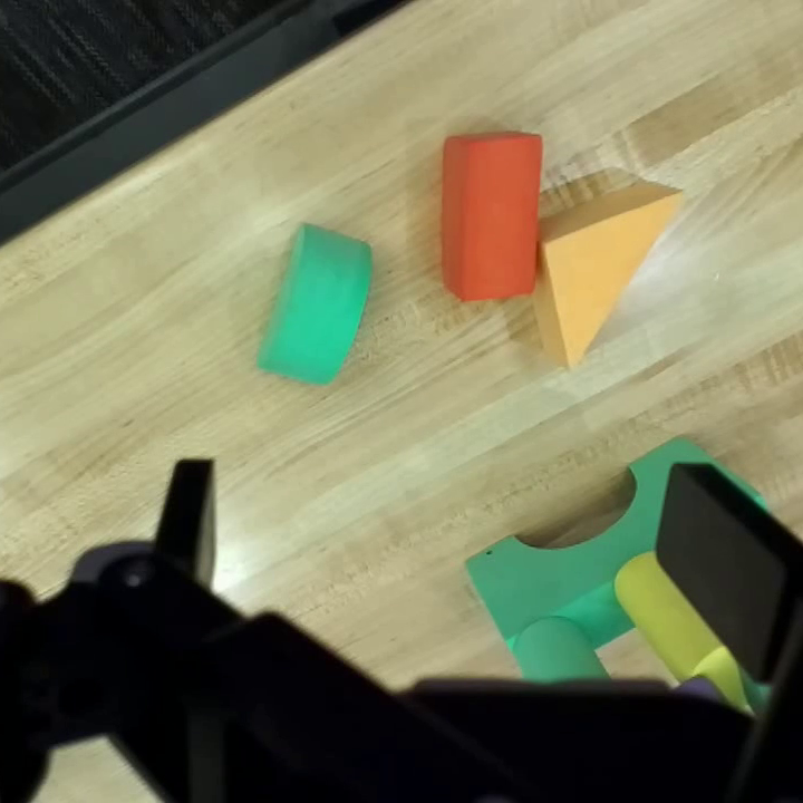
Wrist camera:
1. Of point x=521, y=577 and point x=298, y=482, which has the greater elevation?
Point x=521, y=577
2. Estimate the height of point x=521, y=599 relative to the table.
56 mm
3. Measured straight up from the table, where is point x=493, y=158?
40 mm
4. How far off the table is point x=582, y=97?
0 mm
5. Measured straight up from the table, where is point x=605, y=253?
39 mm
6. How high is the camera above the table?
416 mm
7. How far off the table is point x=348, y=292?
38 mm
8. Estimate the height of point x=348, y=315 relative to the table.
41 mm
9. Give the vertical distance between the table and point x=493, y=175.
40 mm
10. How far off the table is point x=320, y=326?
39 mm
